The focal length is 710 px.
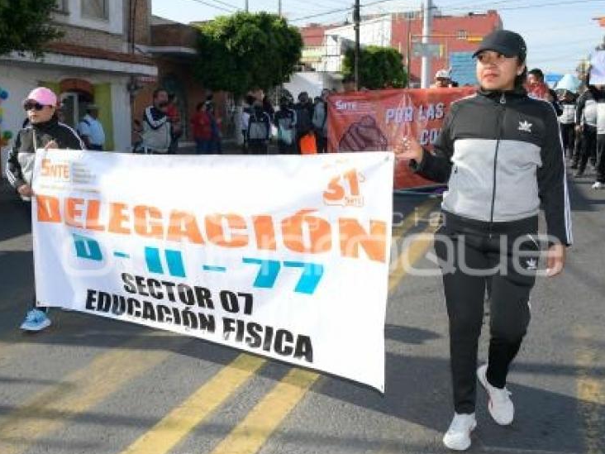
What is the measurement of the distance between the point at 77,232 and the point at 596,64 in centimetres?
1061

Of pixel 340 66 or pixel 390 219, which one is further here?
pixel 340 66

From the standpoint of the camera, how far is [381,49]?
54.6m

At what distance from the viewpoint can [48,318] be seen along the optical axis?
5.22 meters

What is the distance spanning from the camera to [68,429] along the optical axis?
3.46 metres

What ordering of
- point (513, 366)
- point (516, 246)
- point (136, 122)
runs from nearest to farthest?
point (516, 246) → point (513, 366) → point (136, 122)

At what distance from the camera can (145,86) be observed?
25894 millimetres

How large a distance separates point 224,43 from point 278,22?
3.09m

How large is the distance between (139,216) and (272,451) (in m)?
1.77

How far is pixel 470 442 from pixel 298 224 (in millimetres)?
1333

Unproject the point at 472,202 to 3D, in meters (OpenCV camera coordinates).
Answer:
(0.78, -0.11, 3.28)

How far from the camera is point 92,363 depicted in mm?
4418

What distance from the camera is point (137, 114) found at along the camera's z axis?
84.0 ft

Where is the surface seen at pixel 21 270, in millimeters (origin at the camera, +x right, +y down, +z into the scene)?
(-2888, 441, 7254)

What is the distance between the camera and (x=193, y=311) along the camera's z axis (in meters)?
4.11

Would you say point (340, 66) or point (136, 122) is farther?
point (340, 66)

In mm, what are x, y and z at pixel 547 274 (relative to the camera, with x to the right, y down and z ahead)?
(1152, 225, 3350)

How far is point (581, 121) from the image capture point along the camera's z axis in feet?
47.2

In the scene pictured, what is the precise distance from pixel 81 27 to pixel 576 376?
20.1m

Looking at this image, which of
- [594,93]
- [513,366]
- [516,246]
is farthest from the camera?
[594,93]

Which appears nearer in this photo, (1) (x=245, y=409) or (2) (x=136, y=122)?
(1) (x=245, y=409)

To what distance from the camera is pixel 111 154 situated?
14.9 ft

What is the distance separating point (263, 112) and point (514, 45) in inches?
571
